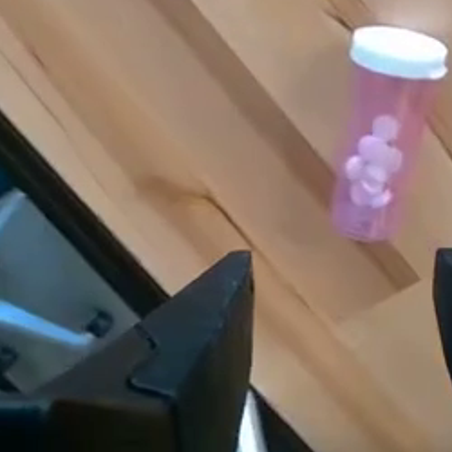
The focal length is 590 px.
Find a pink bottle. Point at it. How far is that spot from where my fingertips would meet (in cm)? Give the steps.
Where the fingertips would meet: pixel (354, 272), depth ≈ 10.9 cm
Pink bottle: pixel (380, 156), depth ≈ 19.2 cm
Forward = object depth - fingertip depth = 19.2 - 10.9 = 8.3 cm
Right of the fingertips ≈ 1.6 cm
Down from the fingertips ≈ -2.4 cm
Total distance = √(forward² + right² + down²) = √(8.3² + 1.6² + (-2.4)²) = 8.8 cm
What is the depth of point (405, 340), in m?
0.23
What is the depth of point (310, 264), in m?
0.23
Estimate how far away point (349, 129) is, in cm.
19.8
